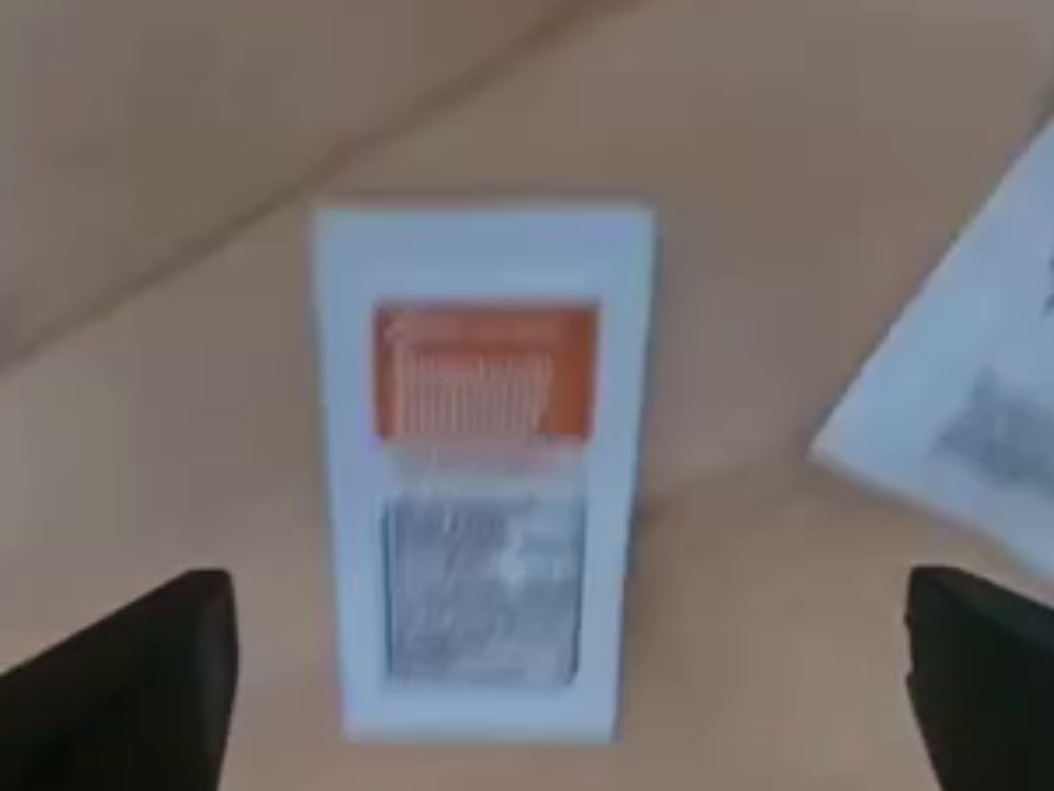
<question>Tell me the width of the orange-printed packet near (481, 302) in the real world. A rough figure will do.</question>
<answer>3 cm</answer>
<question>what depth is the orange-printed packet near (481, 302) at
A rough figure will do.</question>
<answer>11 cm</answer>
